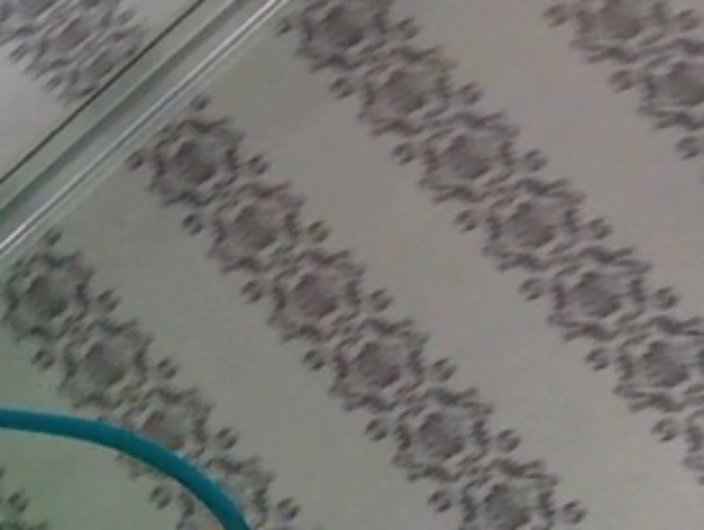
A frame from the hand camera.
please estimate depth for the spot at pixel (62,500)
About 0.65 m
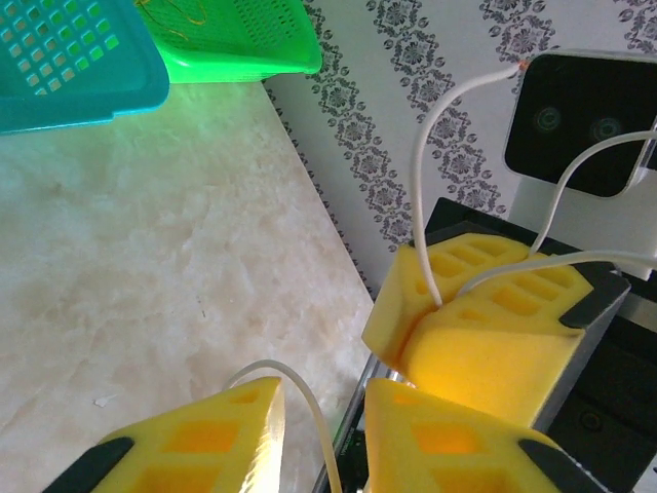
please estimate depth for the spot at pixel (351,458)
About 0.46 m
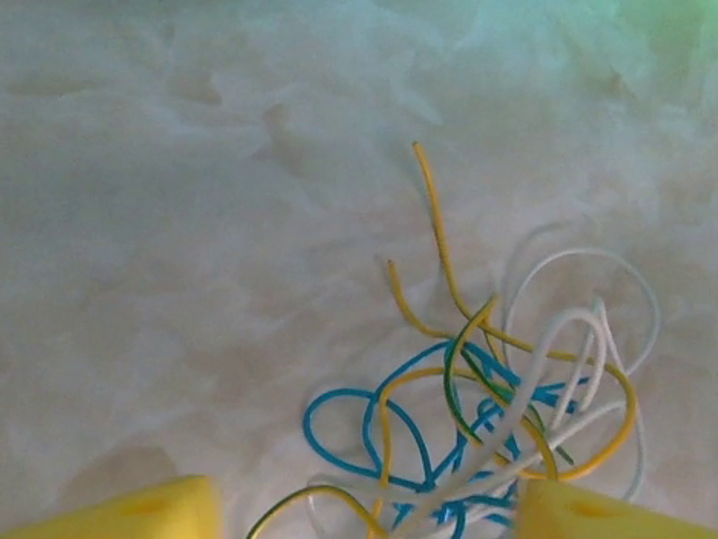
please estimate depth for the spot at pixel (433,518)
About 0.16 m
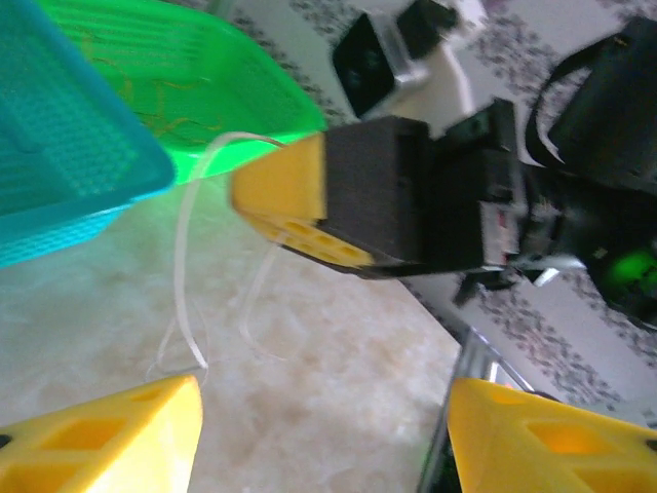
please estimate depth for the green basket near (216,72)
About 0.68 m
